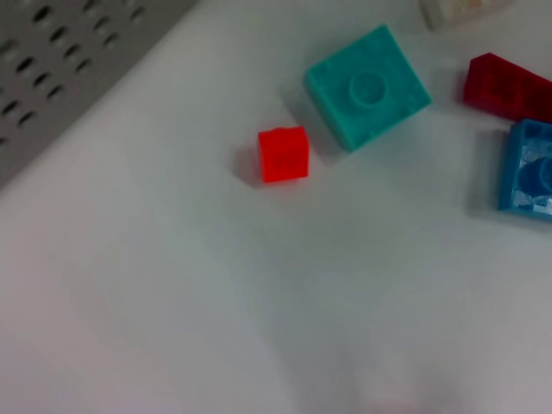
The camera sees pixel [461, 390] at a depth of 0.185 meters.
Pixel [101, 244] is at a depth of 0.179 meters.
In camera coordinates, pixel [322, 239] has a depth of 0.185 meters.
The distance from pixel [461, 390] to pixel [517, 69] is 0.113 meters.
Relative to the camera, pixel [517, 69] sits at a depth of 0.183 meters.
The distance between the lens and pixel [253, 387] is 0.179 meters.
The z-distance from the camera to pixel [527, 205] is 0.184 meters.
The 3D distance between pixel [476, 107] and pixel [253, 387] comes to 0.127 meters.
